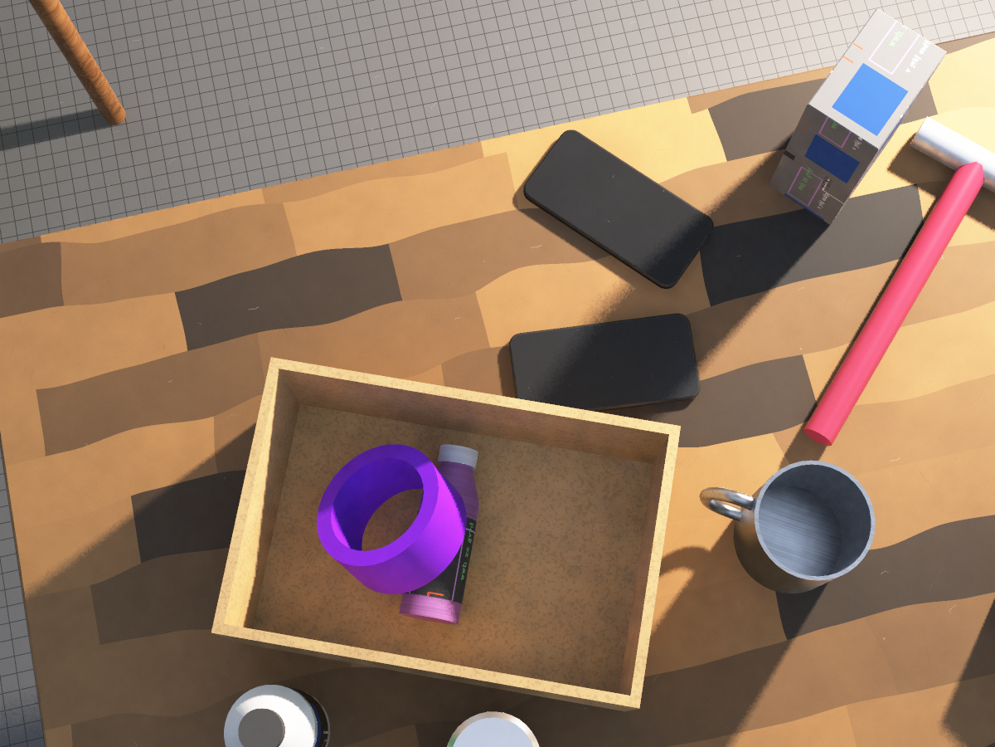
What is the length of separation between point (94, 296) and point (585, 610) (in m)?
0.47

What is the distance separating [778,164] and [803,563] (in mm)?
317

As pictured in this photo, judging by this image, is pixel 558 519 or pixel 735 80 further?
pixel 735 80

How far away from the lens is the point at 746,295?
1204 mm

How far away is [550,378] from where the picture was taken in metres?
1.18

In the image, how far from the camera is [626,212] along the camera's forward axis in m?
1.21

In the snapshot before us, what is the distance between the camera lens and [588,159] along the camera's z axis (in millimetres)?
1224

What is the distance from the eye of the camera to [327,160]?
187.6cm

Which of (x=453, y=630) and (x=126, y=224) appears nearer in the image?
(x=453, y=630)

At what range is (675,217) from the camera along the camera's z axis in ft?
3.98

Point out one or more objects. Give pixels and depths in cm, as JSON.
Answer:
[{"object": "phone", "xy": [607, 363], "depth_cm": 118.2}, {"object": "mug", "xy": [798, 525], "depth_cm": 115.5}]

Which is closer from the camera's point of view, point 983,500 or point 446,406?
point 446,406

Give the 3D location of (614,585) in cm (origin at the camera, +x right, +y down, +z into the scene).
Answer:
(9.1, 16.5, 114.5)

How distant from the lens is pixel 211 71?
1.91 m

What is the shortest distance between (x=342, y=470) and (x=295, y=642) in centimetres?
14.4

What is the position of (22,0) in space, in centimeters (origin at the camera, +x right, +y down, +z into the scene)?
(-62.2, -48.8, 193.1)

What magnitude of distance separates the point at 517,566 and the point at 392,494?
0.11 m

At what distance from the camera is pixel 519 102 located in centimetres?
189.5
